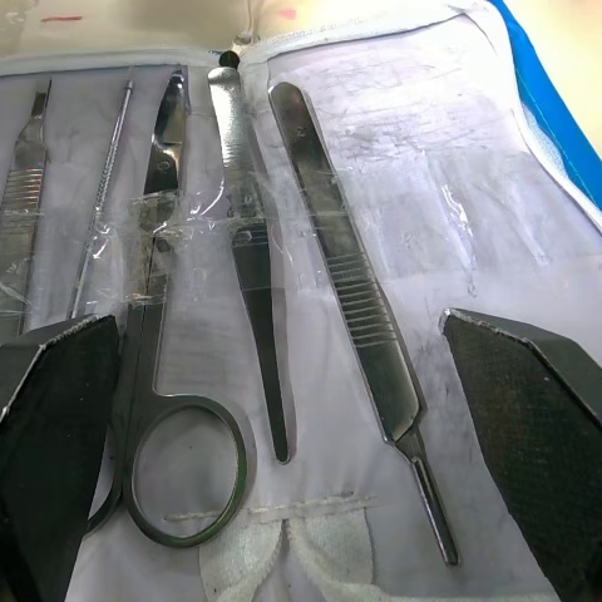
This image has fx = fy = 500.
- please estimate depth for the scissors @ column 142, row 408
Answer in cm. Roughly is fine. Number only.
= 9
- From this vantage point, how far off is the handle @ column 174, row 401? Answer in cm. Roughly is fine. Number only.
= 9
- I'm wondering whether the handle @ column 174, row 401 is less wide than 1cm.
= No
